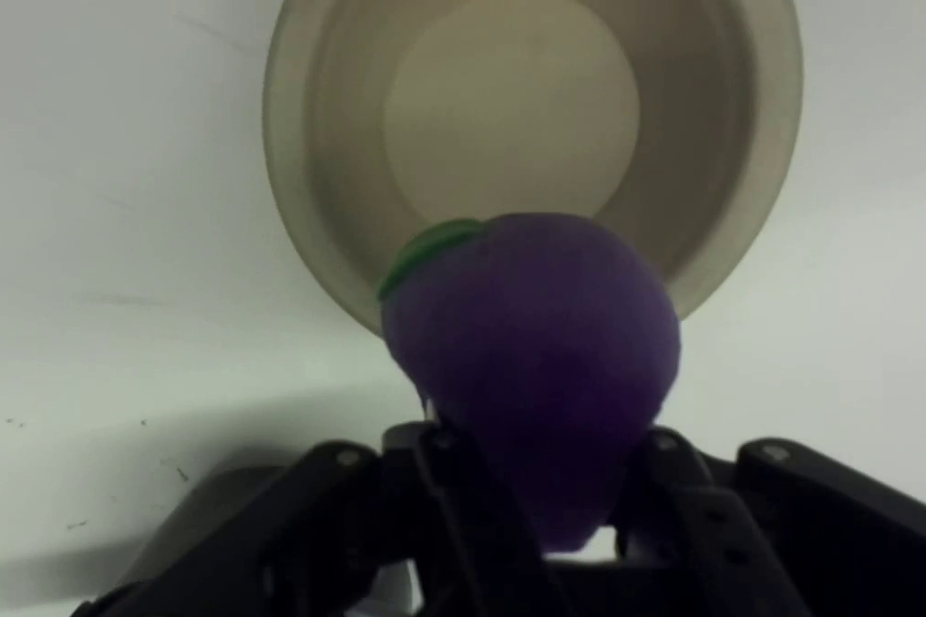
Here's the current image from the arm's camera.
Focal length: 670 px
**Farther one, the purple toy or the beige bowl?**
The beige bowl.

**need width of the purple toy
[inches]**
2.0 in.

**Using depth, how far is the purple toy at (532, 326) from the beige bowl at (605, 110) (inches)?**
5.3 in.

